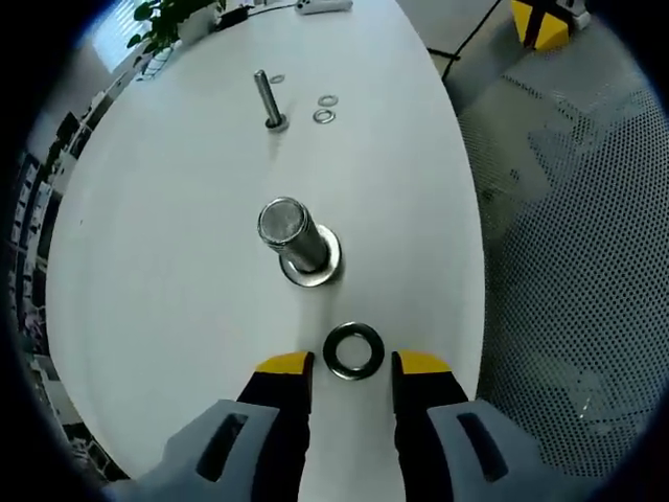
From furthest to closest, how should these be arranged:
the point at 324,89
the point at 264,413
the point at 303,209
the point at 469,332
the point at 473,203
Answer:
the point at 324,89, the point at 473,203, the point at 469,332, the point at 303,209, the point at 264,413

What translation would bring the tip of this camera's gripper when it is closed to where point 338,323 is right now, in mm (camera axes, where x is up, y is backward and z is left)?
(8, -5, 4)

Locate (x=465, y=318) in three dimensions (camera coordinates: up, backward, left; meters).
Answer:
(-0.043, -0.128, -0.078)

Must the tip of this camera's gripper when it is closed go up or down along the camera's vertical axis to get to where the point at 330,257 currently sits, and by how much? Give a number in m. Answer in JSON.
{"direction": "up", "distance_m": 0.048}

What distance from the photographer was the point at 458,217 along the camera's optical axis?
14.4cm

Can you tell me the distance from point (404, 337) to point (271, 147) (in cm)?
17.5

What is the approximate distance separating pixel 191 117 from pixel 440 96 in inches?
11.63

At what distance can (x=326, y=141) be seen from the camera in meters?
0.161

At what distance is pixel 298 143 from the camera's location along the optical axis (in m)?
0.161

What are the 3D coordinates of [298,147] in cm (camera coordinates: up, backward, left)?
(8.5, -16.0, 4.0)

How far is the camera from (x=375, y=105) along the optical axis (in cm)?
17.1

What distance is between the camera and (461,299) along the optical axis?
0.131 meters

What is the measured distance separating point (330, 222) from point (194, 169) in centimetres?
14.8

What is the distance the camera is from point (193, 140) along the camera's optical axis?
17.2cm

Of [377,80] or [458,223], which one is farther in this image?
[377,80]

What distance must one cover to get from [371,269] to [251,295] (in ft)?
0.265

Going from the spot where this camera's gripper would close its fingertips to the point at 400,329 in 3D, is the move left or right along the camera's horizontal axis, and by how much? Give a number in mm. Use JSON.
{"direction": "right", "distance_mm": 35}

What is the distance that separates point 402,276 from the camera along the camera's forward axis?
0.135 metres

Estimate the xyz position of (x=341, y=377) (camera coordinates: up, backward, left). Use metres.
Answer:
(-0.076, -0.121, 0.004)

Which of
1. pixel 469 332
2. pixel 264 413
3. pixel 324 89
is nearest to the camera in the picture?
pixel 264 413

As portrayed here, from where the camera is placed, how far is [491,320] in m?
0.139

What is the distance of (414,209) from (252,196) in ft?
0.389

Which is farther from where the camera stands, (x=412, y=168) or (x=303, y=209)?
(x=412, y=168)

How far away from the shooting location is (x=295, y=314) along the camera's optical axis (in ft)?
0.430

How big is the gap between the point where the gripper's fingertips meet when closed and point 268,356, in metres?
0.052

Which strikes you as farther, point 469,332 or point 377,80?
point 377,80

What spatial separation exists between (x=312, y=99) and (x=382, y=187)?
12.2 cm
